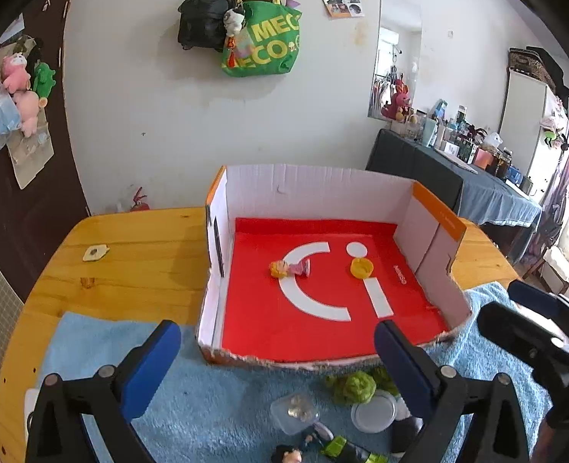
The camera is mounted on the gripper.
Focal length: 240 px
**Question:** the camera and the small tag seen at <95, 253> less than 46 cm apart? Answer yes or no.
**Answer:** Yes.

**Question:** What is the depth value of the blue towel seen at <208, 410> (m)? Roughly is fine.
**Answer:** 0.15 m.

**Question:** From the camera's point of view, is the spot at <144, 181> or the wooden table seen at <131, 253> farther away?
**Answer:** The spot at <144, 181>.

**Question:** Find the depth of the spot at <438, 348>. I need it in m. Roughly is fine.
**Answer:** 0.19 m.

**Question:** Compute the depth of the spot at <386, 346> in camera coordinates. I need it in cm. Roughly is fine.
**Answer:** 9 cm.

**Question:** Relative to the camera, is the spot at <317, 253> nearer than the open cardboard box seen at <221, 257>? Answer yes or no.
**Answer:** No.

